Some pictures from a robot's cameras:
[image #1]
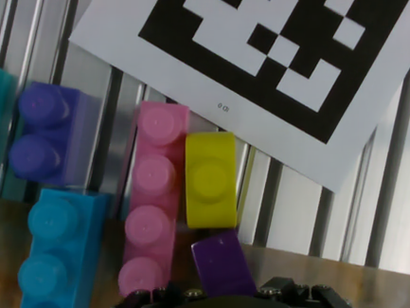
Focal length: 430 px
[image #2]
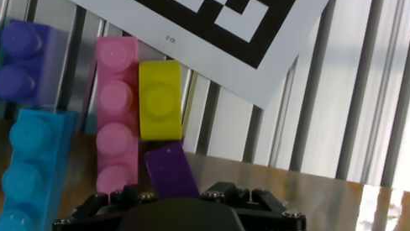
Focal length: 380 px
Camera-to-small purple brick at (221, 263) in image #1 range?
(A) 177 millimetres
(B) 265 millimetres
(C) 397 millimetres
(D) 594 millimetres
B
